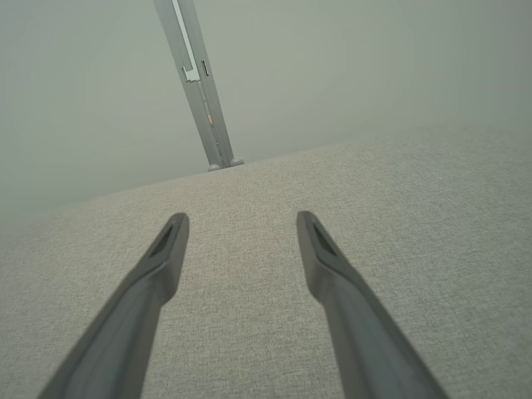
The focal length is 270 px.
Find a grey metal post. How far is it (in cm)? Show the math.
Location: (199, 100)
Endpoints: (182, 87), (213, 77)
Span in the image = √((213 - 182)² + (87 - 77)²) = 33 px
Actual span ≈ 8.0 cm
Depth = focal length × actual span / span in the image = 270 × 8.0 / 33 = 65.5 cm
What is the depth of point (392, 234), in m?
0.249
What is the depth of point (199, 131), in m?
0.731
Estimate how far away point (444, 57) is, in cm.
63.4
